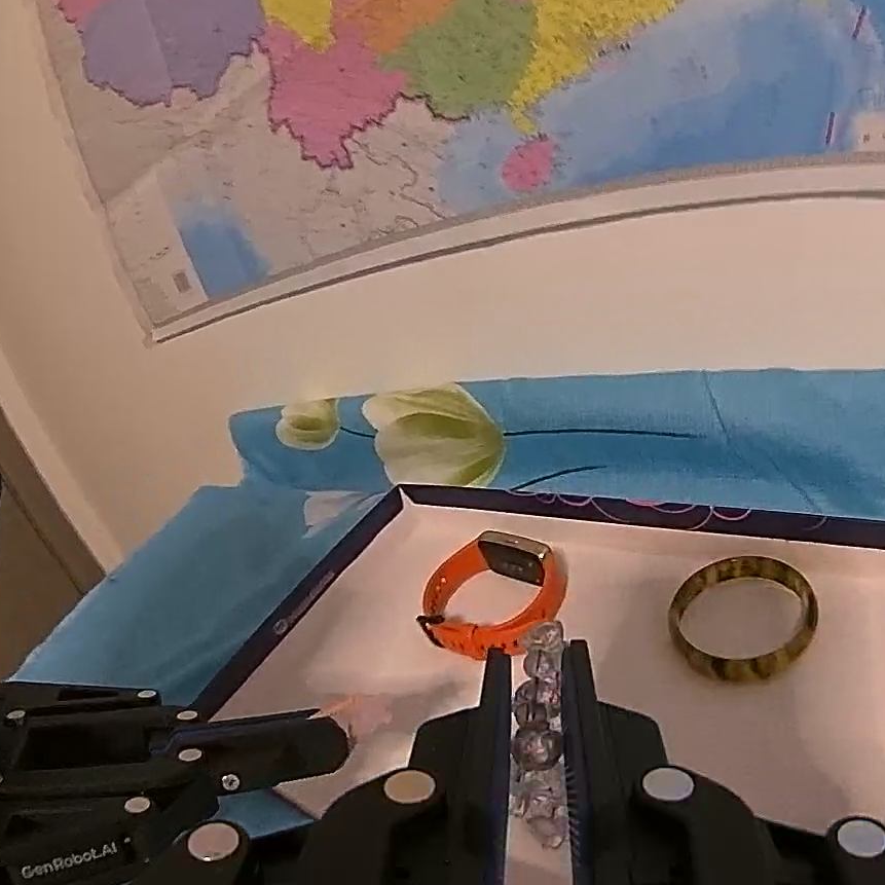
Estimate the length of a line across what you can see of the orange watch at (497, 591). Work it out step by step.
Real span ≈ 6.6 cm
Endpoints: (443, 648), (543, 543)
Apparent span = √((543 - 443)² + (648 - 543)²) = 145 px
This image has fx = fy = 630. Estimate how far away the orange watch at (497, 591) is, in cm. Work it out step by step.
Distance from the camera = focal length · real span / apparent span = 630 · 6.6 / 145 = 28.7 cm
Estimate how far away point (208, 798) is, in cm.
13.9
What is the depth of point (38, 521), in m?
1.038
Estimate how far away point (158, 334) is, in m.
0.582
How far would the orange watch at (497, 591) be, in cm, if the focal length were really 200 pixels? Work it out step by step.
Distance from the camera = focal length · real span / apparent span = 200 · 6.6 / 145 = 9.1 cm
